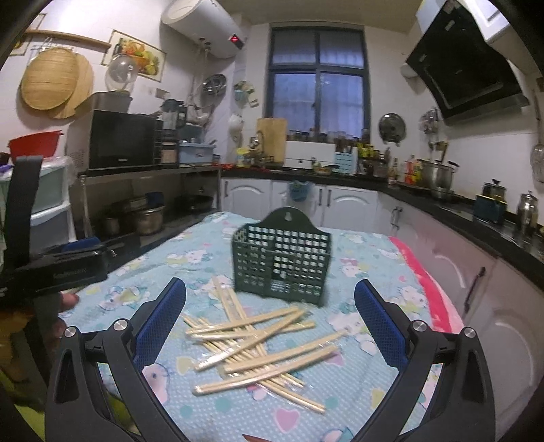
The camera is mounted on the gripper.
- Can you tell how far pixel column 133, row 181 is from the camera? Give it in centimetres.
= 117.6
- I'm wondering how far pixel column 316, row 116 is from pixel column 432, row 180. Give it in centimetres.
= 144.2
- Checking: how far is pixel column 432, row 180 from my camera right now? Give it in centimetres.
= 92.2
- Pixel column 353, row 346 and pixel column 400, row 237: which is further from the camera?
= pixel column 400, row 237
